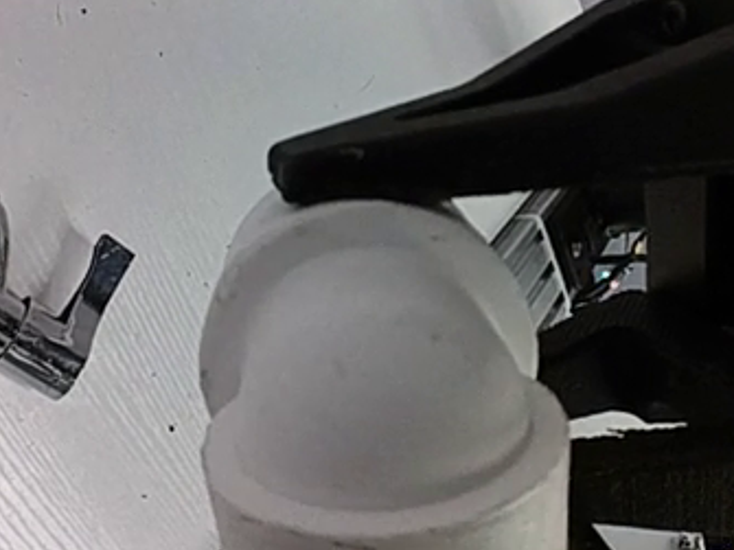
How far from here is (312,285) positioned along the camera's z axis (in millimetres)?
70

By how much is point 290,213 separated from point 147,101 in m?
0.27

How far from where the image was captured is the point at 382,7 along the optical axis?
1.491 ft

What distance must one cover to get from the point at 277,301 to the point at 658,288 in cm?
9.2

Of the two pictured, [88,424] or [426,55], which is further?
[426,55]

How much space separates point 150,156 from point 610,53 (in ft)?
0.84

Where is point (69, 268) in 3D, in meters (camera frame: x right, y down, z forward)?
(-0.122, 0.000, 0.291)

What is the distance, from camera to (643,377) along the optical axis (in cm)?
12.5

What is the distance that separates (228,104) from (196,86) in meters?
0.02

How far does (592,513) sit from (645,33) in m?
0.07

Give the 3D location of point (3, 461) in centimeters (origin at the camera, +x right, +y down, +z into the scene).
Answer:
(-14.1, 7.6, 26.4)

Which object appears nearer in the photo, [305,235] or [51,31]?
[305,235]

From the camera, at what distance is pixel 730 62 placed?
0.231 feet

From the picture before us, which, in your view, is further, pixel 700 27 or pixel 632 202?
pixel 632 202

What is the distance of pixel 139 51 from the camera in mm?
318

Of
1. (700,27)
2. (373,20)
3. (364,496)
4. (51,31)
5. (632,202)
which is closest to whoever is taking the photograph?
(364,496)

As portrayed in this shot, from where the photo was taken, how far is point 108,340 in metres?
0.30

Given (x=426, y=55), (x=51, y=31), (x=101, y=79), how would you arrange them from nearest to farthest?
(x=51, y=31), (x=101, y=79), (x=426, y=55)

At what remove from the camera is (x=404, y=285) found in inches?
2.69

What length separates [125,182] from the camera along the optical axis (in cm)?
31.3

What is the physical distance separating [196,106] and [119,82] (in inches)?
1.69

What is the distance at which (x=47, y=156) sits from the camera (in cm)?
28.4

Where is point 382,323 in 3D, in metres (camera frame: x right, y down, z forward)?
(0.001, 0.004, 0.064)
